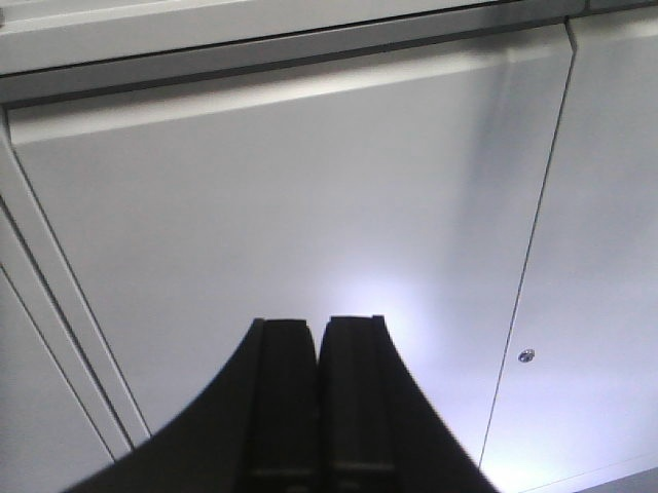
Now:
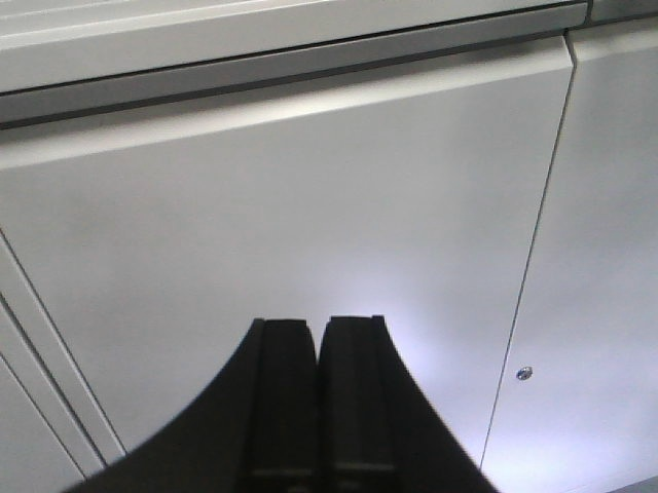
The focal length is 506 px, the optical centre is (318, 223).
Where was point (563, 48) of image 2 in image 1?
[564, 36]
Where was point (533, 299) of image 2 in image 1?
[534, 285]
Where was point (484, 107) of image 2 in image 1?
[485, 92]
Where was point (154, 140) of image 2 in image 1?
[166, 119]
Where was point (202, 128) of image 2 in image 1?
[210, 109]
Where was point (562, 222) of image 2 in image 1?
[563, 209]
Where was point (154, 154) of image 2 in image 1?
[166, 133]
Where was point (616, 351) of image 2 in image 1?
[618, 341]
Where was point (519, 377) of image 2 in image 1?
[521, 359]
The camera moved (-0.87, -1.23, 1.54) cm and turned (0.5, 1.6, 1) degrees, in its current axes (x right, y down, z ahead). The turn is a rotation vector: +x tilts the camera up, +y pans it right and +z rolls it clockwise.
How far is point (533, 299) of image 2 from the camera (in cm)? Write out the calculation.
Same point in image 1: (534, 285)
Lens distortion: small
Without the rotation = (534, 285) rotated by (-0.5, -1.6, -1) degrees = (519, 285)
Parallax in x = 519 - 533 = -14 px
Pixels from centre = 519 - 318 = 201 px
Depth = (focal length · move right - pixels from centre · move ahead) / parallax = (506 · (-0.87) - 201 · 1.54) / (-14) = (-440.22 - 309.54) / (-14) = -749.76 / (-14) = 53.6 cm
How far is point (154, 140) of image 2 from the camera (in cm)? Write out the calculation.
Same point in image 1: (166, 119)
Lens distortion: small
Without the rotation = (166, 119) rotated by (-0.5, -1.6, -1) degrees = (149, 126)
Parallax in y = 126 - 140 = -14 px
Pixels from centre = 126 - 223 = -97 px
Depth = (focal length · move down - pixels from centre · move ahead) / parallax = (506 · (-1.23) - (-97) · 1.54) / (-14) = (-622.38 - (-149.38)) / (-14) = -473 / (-14) = 33.8 cm
